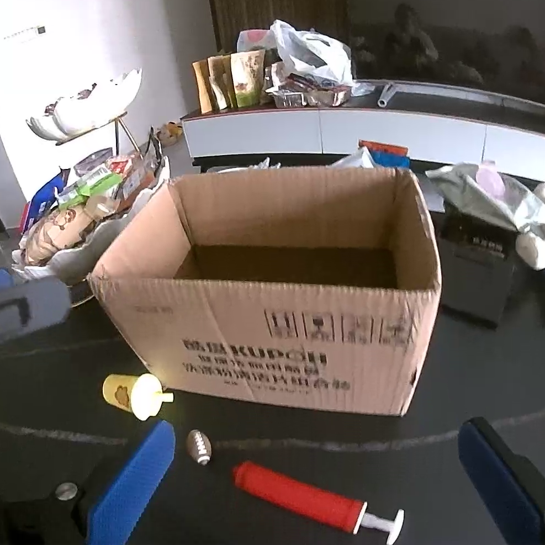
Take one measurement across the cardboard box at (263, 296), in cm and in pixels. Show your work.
Physical span ≈ 20.2 cm
Opposite edges: (255, 401), (274, 169)
Span in the image = sqrt((274 - 255)^2 + (401 - 169)^2) = 233 px
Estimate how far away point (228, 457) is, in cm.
26.4
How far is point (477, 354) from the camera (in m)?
0.311
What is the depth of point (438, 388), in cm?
29.1
